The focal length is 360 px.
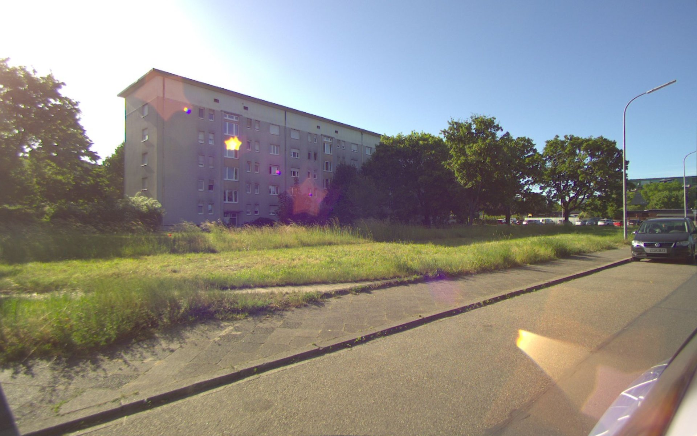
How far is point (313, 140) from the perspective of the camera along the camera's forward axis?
54.1 meters

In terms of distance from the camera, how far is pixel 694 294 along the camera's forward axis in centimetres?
709

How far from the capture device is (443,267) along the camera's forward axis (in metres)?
9.13

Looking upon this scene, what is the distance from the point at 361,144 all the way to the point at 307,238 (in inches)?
1884

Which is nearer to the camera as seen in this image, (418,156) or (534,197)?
(418,156)

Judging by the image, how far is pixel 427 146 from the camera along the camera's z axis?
4761 centimetres

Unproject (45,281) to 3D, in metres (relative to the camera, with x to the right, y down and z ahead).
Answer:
(-5.64, 1.23, 6.82)

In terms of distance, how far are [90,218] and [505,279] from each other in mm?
33970

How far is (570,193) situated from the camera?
5380 cm

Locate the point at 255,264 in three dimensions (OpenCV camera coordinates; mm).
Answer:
(-2314, 1271, 9389)

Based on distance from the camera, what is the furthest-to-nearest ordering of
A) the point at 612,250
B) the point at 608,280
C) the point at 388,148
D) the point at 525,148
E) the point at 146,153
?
1. the point at 525,148
2. the point at 388,148
3. the point at 146,153
4. the point at 612,250
5. the point at 608,280

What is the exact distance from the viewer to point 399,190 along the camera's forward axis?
4963 centimetres

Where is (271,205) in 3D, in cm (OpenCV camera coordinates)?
(-977, -103, 4848)

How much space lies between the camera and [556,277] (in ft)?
29.7

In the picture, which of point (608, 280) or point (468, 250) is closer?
point (608, 280)

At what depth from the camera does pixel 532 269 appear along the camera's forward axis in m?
10.4

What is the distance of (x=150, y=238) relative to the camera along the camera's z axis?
581 inches

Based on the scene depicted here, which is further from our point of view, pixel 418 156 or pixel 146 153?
pixel 418 156

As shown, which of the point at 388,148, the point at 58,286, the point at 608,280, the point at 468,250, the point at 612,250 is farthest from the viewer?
the point at 388,148

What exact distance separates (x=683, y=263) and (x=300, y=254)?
12.6 m

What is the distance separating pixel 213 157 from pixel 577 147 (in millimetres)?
49679

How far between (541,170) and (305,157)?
37.3m

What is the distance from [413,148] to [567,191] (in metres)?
24.0
